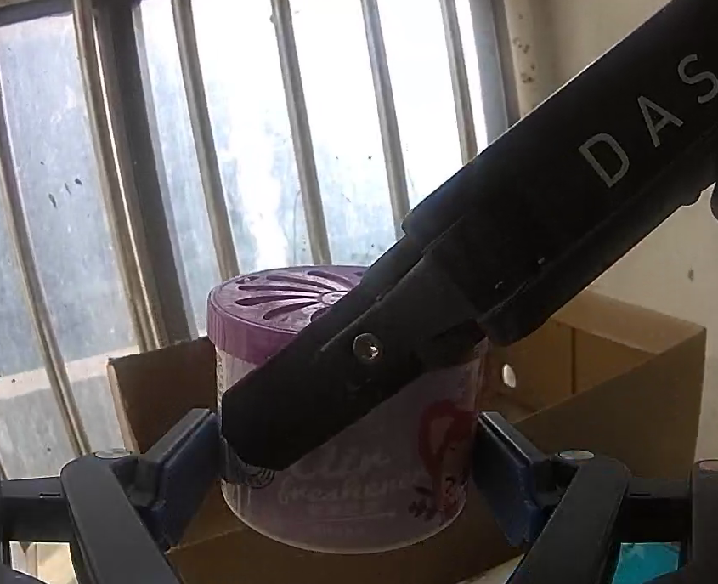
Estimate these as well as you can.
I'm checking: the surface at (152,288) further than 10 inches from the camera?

yes

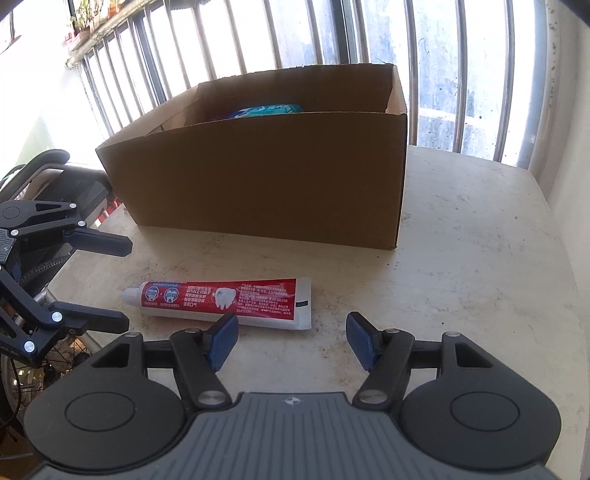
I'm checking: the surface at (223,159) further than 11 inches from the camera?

no

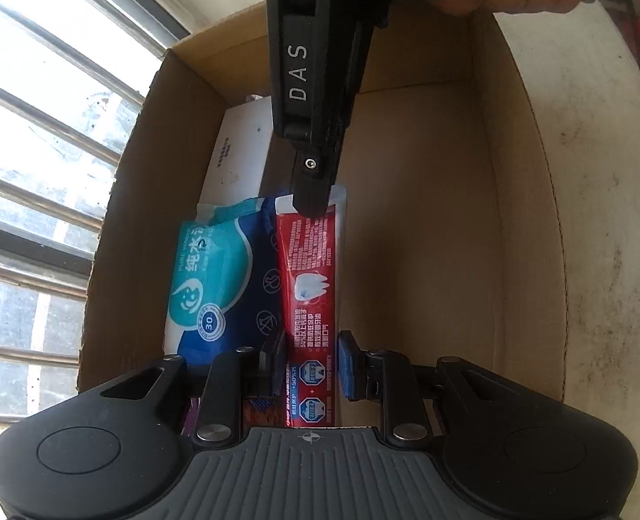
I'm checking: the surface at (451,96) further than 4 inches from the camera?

yes

